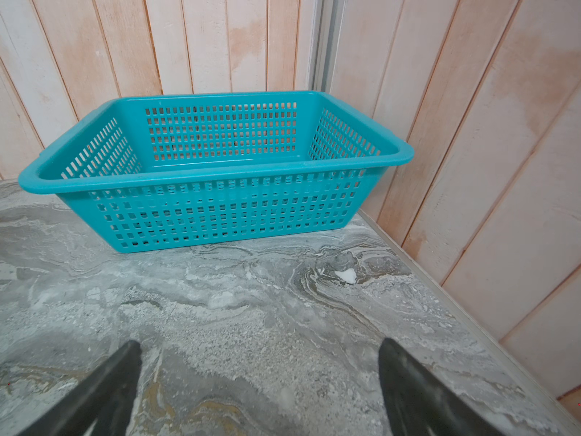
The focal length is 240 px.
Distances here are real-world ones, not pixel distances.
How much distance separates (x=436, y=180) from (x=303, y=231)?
0.557ft

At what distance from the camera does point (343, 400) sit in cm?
17.9

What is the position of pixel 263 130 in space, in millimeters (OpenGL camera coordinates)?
(-50, 145, -424)

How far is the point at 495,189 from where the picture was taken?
0.863 feet

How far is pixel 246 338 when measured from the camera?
20.3cm

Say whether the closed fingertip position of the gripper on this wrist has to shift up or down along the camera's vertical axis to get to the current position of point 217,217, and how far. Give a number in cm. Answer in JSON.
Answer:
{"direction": "up", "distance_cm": 4.9}

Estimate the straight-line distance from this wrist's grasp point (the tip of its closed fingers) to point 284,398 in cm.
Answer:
10.8

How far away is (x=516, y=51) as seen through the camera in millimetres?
232

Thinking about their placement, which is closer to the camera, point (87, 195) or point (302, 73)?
point (87, 195)

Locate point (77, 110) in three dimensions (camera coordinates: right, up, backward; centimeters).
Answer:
(-34.3, 16.3, -34.9)

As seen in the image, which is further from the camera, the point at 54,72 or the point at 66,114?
the point at 66,114

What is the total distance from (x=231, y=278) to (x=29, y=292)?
0.195 m

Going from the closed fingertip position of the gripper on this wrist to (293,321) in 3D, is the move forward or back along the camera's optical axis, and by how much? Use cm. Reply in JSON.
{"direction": "forward", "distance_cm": 12.5}

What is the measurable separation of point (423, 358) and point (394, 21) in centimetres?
35.9

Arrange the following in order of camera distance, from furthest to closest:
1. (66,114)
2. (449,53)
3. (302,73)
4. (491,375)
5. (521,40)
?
1. (302,73)
2. (66,114)
3. (449,53)
4. (521,40)
5. (491,375)

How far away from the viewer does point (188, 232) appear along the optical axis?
25.1cm

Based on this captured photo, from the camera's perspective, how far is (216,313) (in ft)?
0.709

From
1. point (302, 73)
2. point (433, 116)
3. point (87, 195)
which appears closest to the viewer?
point (87, 195)

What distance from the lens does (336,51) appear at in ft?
1.404

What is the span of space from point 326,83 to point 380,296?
0.366 metres

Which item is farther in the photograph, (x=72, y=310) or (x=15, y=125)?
(x=15, y=125)

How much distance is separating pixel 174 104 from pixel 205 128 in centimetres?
5.7

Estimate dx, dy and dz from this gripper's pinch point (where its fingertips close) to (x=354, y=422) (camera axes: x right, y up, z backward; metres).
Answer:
(0.055, -0.079, -0.077)

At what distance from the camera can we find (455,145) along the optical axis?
28.9cm

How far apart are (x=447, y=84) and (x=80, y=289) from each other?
430 millimetres

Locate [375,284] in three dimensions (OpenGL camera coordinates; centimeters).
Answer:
(8.3, -6.3, -26.1)

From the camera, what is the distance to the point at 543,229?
0.237 meters
